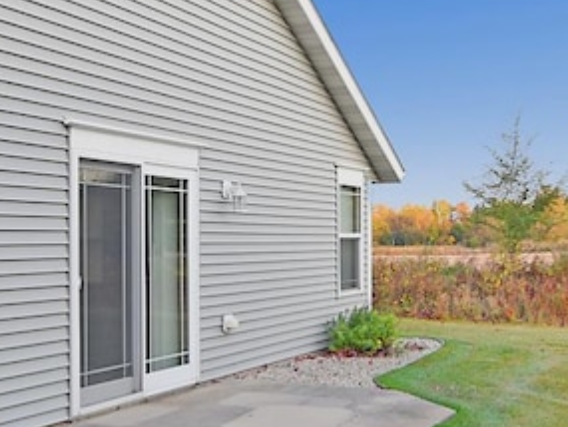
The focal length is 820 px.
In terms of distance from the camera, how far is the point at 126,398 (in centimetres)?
686

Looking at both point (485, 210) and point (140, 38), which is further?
point (485, 210)

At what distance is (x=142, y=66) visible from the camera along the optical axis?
7.27m

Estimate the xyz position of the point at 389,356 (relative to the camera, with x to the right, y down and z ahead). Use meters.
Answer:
(1.28, 1.73, 9.93)

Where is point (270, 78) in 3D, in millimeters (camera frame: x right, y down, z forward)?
(-163, -1530, 9397)

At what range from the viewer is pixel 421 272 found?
53.2ft

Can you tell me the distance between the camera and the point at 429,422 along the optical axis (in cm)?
615

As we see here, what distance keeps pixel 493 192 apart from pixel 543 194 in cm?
101

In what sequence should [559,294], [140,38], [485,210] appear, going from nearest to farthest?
[140,38] → [559,294] → [485,210]

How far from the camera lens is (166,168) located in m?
7.47

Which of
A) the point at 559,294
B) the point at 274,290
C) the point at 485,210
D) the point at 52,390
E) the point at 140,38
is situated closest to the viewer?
the point at 52,390

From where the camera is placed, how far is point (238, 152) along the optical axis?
870 cm

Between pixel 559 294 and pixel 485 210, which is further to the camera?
pixel 485 210

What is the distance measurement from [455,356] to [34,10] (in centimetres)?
624

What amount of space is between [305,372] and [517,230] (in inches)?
359

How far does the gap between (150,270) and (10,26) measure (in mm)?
2433

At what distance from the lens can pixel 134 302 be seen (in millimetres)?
7015

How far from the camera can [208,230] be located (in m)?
8.10

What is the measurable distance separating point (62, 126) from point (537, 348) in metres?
6.98

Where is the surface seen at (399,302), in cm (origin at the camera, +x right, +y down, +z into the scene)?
(222, 171, 1579)

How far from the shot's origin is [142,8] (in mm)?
7288

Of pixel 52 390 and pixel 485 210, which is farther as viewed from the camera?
pixel 485 210

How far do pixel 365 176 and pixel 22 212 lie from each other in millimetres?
6647
